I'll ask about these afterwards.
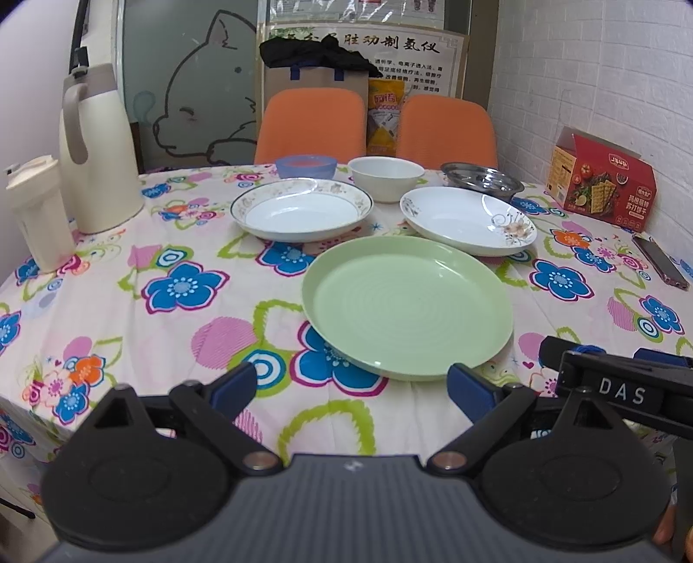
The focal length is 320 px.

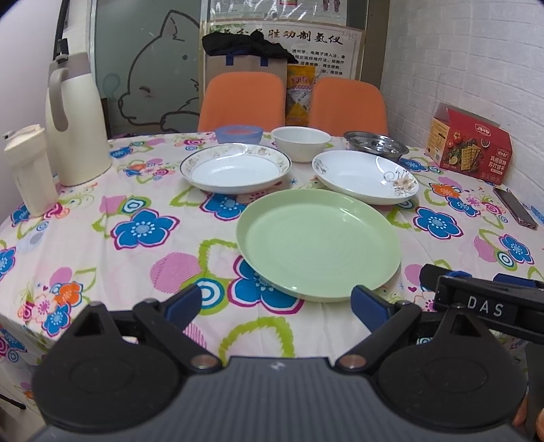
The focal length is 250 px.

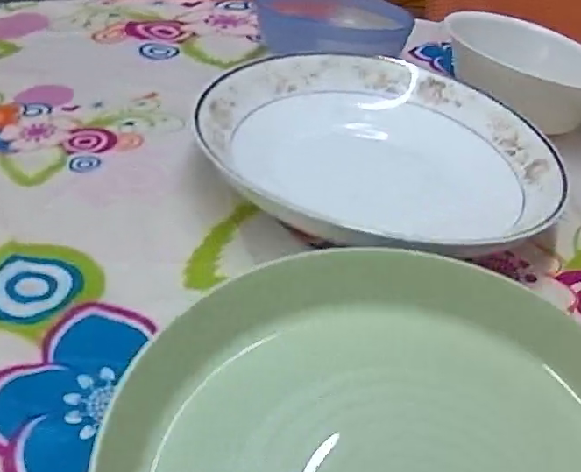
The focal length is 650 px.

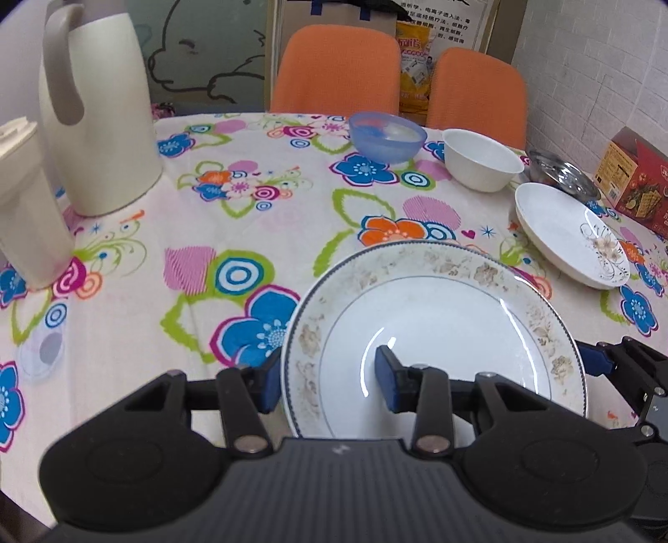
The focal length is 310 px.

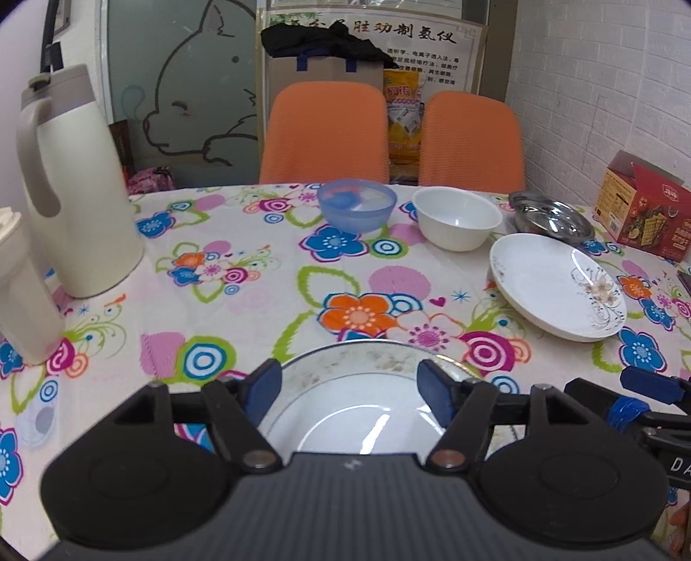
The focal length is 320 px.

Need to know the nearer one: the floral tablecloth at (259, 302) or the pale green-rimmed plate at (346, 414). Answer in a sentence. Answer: For the floral tablecloth at (259, 302) versus the pale green-rimmed plate at (346, 414), closer to the camera is the pale green-rimmed plate.
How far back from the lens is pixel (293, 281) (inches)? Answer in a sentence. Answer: Along the camera's viewing axis, pixel (293, 281) is 12.6 inches out.
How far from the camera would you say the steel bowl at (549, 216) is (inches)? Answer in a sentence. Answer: The depth of the steel bowl at (549, 216) is 16.8 inches.
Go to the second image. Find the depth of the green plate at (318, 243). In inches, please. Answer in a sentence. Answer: From where the picture was taken, the green plate at (318, 243) is about 11.0 inches away.
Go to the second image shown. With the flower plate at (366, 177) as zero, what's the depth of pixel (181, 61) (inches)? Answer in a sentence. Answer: Along the optical axis, pixel (181, 61) is offset behind the flower plate at (366, 177) by 31.1 inches.
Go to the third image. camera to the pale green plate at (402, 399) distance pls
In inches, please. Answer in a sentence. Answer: The pale green plate at (402, 399) has a depth from the camera of 7.0 inches.
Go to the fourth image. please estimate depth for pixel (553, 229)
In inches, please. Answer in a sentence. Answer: The camera depth at pixel (553, 229) is 13.0 inches.
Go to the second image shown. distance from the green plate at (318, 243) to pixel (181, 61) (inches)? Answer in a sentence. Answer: Going straight from the green plate at (318, 243) to pixel (181, 61) covers 60.7 inches.
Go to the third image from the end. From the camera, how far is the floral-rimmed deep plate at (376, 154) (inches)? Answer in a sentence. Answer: The camera depth at the floral-rimmed deep plate at (376, 154) is 13.0 inches.
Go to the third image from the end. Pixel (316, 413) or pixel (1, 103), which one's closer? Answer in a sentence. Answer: Of pixel (1, 103) and pixel (316, 413), the one in front from the camera's view is pixel (316, 413).
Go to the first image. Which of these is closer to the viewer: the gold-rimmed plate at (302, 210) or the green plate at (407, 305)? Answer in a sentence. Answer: Of the green plate at (407, 305) and the gold-rimmed plate at (302, 210), the one nearer the lens is the green plate.
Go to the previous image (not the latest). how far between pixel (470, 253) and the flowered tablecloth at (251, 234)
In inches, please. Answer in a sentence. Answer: The estimated distance from the flowered tablecloth at (251, 234) to pixel (470, 253) is 7.0 inches.
